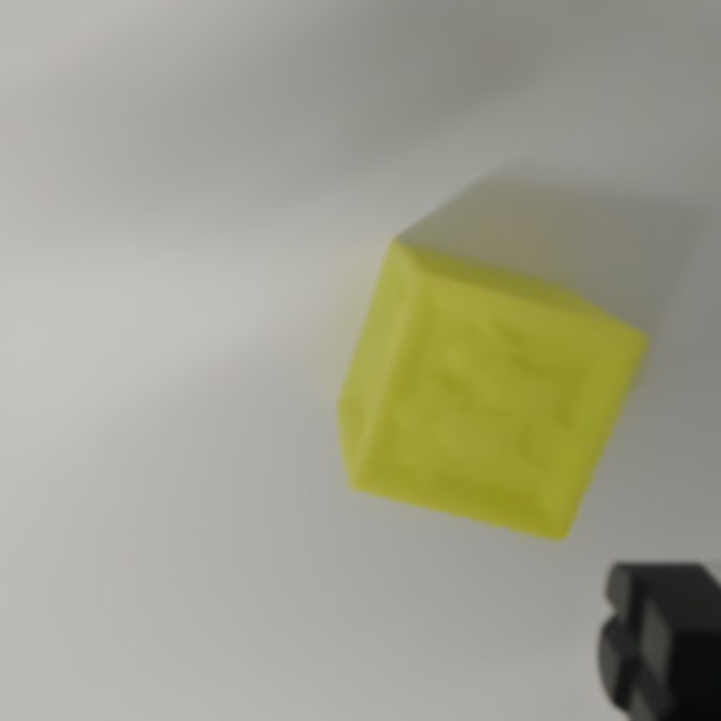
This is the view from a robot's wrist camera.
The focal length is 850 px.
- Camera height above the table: 9.4 inches
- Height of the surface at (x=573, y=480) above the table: 2.1 inches
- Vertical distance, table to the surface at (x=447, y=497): 2.1 inches
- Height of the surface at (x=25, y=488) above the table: 0.0 inches
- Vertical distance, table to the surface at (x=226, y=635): 0.0 inches
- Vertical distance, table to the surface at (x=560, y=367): 2.0 inches
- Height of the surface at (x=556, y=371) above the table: 2.0 inches
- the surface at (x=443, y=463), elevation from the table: 2.1 inches
